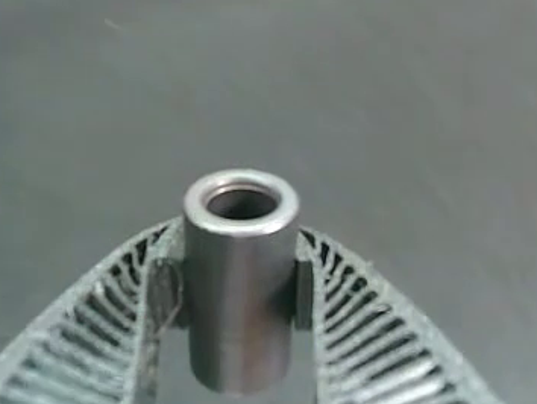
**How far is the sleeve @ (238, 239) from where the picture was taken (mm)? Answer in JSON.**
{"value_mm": 113}

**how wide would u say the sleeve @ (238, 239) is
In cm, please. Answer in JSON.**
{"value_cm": 2}

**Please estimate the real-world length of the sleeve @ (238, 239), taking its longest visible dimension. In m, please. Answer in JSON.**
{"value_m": 0.04}

